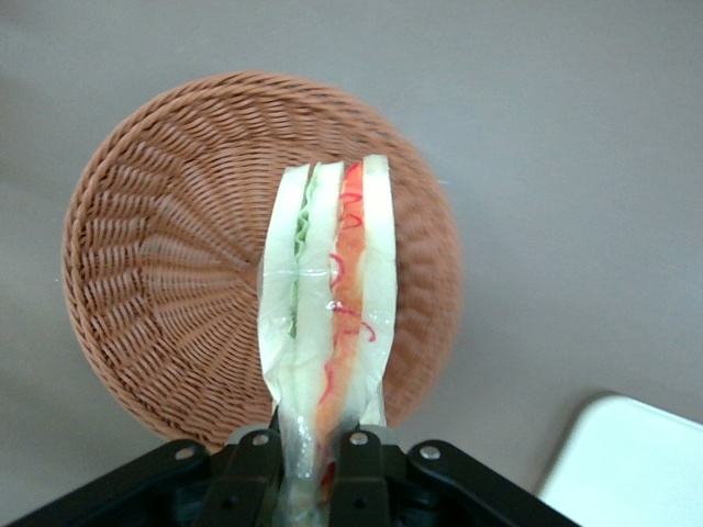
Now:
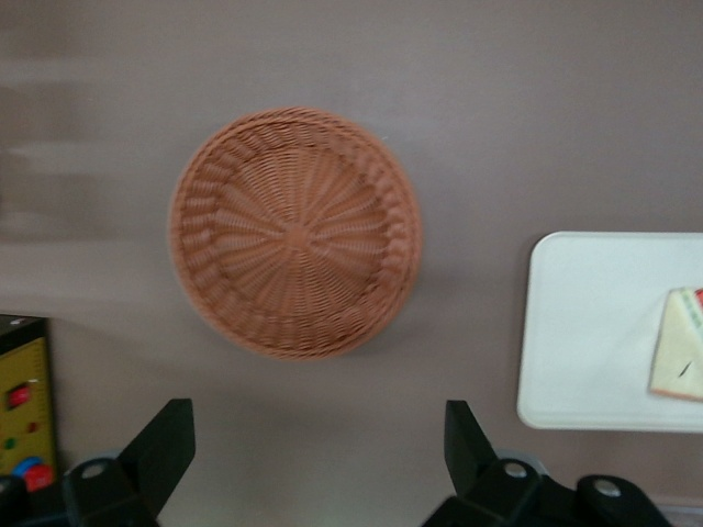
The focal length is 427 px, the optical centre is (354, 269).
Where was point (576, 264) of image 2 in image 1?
[632, 447]
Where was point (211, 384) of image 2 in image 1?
[75, 429]
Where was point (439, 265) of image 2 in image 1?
[450, 383]
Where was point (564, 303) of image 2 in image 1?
[595, 492]
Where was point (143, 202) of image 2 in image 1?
[63, 144]
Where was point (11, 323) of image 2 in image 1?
out of view
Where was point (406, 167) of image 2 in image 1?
[456, 236]
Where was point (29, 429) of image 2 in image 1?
out of view
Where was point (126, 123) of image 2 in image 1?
[75, 19]
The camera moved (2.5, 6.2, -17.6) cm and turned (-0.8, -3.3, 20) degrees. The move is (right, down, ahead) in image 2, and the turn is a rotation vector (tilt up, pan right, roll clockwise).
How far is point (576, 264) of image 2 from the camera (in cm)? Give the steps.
In image 1: (632, 447)
Lens distortion: small
Corrected for the turn = (632, 447) rotated by (0.8, 3.3, -20) degrees = (713, 334)
Disparity in x = 713 - 576 = 137 px
Pixels from centre = 713 - 354 = 359 px
Depth = (focal length * move right - pixels from centre * move ahead) / disparity = (427 * 2.5 - 359 * (-17.6)) / 137 = (1067.5 - (-6318.4)) / 137 = 7385.9 / 137 = 53.9 cm
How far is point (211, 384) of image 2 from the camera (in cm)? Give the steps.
In image 1: (75, 429)
Lens distortion: small
Corrected for the turn = (75, 429) rotated by (0.8, 3.3, -20) degrees = (177, 496)
Disparity in y = 496 - 384 = 112 px
Pixels from centre = 496 - 269 = 227 px
Depth = (focal length * move down - pixels from centre * move ahead) / disparity = (427 * 6.2 - 227 * (-17.6)) / 112 = (2647.4 - (-3995.2)) / 112 = 6642.6 / 112 = 59.3 cm
